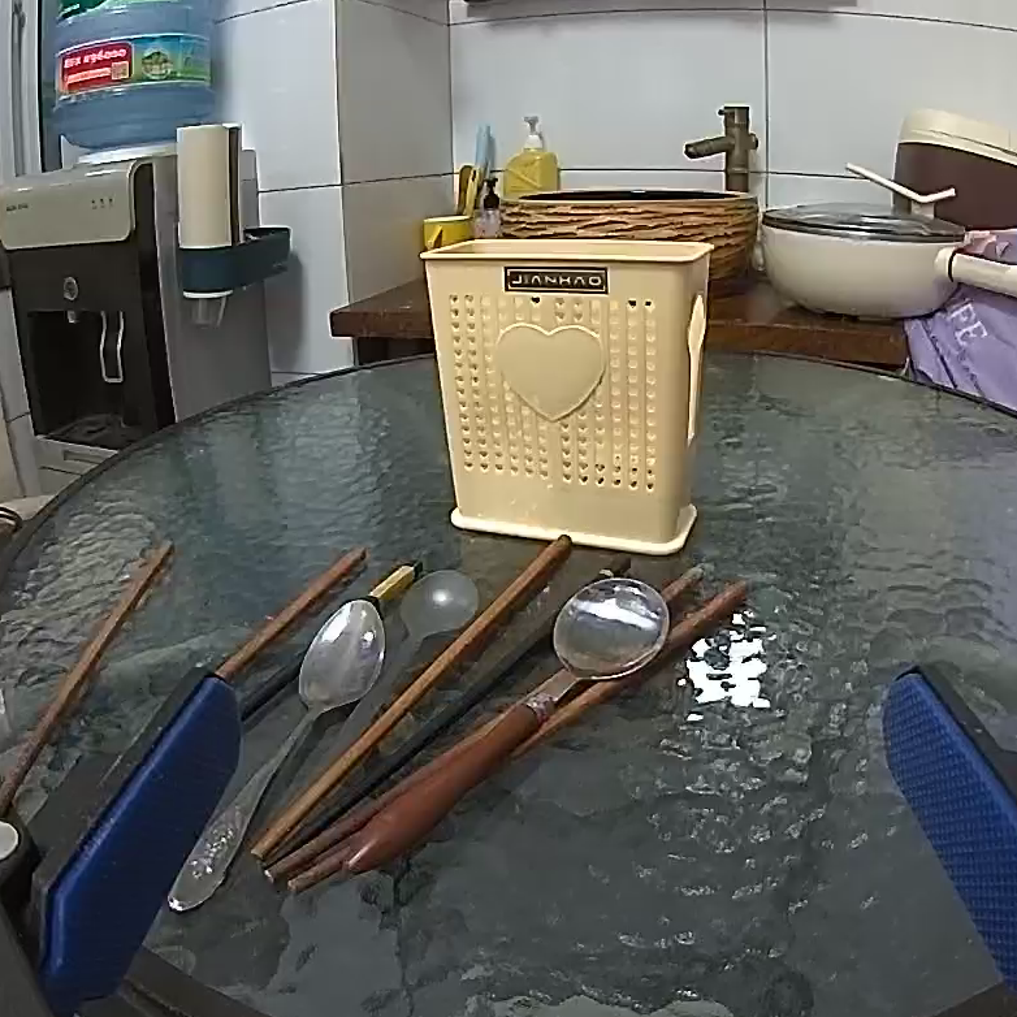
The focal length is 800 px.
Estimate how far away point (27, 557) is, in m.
0.419
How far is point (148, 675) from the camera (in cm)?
31.9
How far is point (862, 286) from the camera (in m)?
0.927
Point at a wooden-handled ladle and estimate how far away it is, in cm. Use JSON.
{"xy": [607, 630], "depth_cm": 31.3}
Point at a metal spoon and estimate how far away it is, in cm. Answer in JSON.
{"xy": [332, 675], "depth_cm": 30.5}
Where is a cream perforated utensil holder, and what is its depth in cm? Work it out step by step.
Location: (568, 396)
Edge pixels: (442, 392), (699, 398)
Span in pixels = sqrt((699 - 442)^2 + (398 - 392)^2) = 257 px
Physical span: about 13.6 cm
Depth = focal length * physical span / span in pixels = 800 * 13.6 / 257 = 42.3 cm
